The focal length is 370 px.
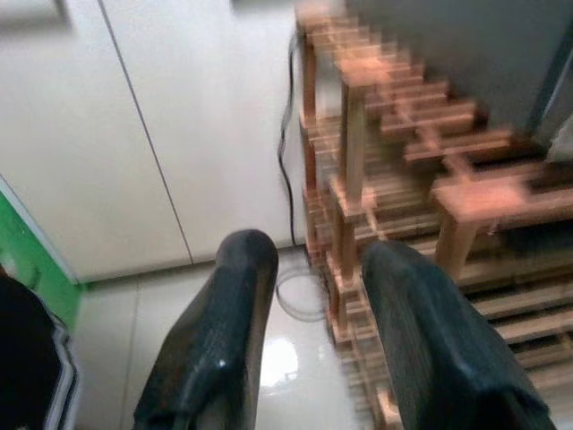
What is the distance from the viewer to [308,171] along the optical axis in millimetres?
769

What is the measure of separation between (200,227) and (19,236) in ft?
1.167

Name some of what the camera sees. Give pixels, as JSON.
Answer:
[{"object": "black cable", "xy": [286, 179]}]

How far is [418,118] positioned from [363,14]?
275 millimetres

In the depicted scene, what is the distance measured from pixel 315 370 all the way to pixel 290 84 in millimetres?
596

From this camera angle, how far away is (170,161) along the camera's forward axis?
71.5 cm

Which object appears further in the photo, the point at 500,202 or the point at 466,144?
the point at 466,144

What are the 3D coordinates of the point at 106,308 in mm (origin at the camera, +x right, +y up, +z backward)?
(-448, -226, -917)

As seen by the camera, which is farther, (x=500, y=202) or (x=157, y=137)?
(x=157, y=137)

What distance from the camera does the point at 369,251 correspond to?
3.97 inches

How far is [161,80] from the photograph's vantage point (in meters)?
0.605

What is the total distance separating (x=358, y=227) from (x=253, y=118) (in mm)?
304

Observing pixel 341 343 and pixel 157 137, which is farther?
pixel 341 343

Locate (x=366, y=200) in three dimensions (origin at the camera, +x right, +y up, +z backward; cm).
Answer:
(11.4, 2.5, -51.6)

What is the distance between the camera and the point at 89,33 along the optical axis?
0.542m

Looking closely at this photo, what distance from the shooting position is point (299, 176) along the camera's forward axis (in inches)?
31.64

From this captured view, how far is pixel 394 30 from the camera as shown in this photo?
43.3 centimetres

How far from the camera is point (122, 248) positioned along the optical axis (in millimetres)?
846
